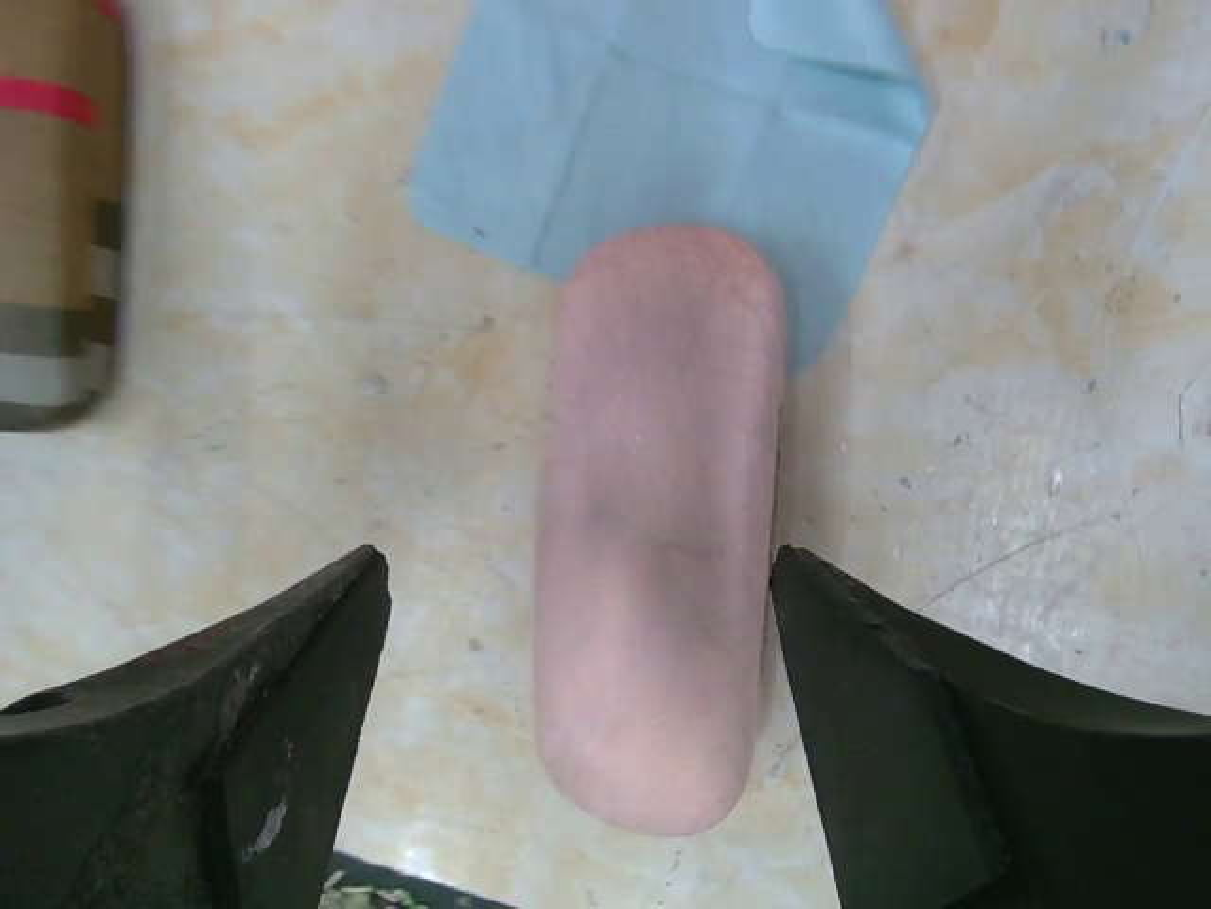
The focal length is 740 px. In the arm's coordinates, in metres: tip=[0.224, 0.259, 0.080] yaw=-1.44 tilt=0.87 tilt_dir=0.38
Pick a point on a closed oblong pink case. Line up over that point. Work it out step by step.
Closed oblong pink case: at (659, 474)
Going straight down, the gripper lands at: (631, 536)
Error right in the image ≈ 0.007 m
Error up in the image ≈ 0.015 m
Image right, in the arm's axes = (cos(yaw), sin(yaw)) = (cos(-1.44), sin(-1.44)) = (0.130, -0.991)
Image up, in the arm's axes = (-sin(yaw), cos(yaw)) = (0.991, 0.130)
Move = error right × image right + error up × image up = 0.007 × (0.130, -0.991) + 0.015 × (0.991, 0.130) = (0.016, -0.005) m
Goal = tip + move = (0.224, 0.259) + (0.016, -0.005) = (0.240, 0.254) m
Distance to move = √(0.016² + (-0.005)²) = 0.017 m
Lined up to begin with (within 0.02 m)? 0.017 < 0.02, so yes
